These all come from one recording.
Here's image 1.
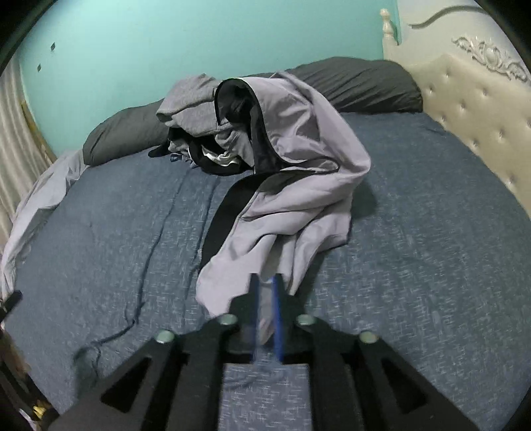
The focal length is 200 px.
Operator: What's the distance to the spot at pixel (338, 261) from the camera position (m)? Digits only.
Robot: 0.288
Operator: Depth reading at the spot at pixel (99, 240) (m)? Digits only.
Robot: 0.423
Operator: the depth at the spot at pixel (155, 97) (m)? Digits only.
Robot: 0.817
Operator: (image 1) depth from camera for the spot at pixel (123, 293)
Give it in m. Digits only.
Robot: 0.307
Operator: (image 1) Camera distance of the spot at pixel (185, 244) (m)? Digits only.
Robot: 0.361
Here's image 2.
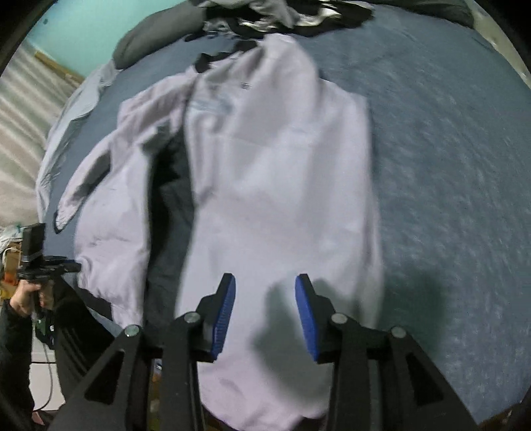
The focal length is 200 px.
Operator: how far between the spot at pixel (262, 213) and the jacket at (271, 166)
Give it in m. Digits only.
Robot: 0.045
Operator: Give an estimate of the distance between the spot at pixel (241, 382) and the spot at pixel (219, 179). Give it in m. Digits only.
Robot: 0.196
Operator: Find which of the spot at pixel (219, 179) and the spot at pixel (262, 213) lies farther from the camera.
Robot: spot at pixel (219, 179)
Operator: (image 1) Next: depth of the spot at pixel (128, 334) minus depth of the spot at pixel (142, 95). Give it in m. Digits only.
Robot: -0.541
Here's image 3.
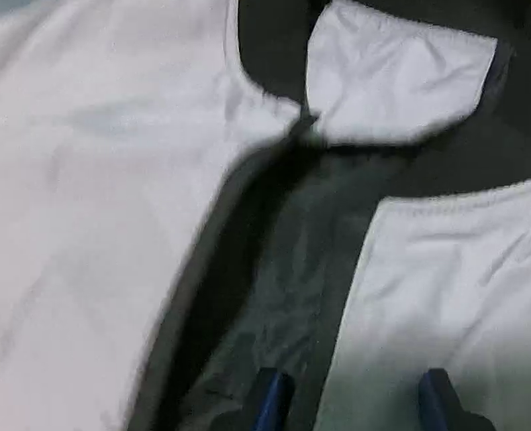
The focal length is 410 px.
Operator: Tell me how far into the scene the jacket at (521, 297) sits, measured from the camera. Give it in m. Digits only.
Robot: 0.095
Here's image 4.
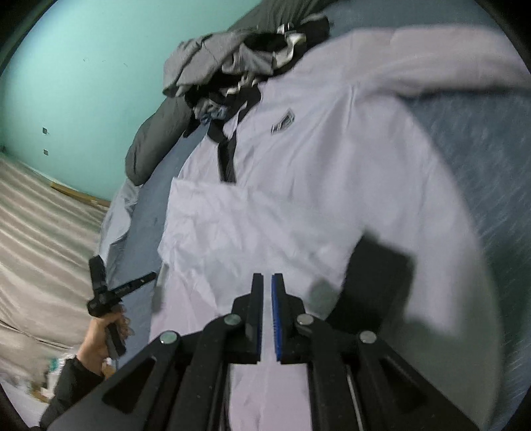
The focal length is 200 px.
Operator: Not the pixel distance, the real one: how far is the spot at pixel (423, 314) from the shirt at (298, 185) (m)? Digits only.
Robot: 0.164
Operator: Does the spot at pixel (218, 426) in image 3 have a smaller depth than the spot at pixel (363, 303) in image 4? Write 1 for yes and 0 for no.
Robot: 1
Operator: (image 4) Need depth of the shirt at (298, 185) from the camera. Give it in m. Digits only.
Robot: 0.206
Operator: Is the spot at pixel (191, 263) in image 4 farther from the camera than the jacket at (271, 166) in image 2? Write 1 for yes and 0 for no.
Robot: 1
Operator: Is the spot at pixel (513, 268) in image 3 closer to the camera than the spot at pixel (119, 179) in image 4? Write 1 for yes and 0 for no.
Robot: 1
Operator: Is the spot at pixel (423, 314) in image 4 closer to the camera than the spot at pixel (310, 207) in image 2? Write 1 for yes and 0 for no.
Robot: 1
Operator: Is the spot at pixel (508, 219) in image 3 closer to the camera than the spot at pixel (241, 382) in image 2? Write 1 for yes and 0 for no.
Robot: 1
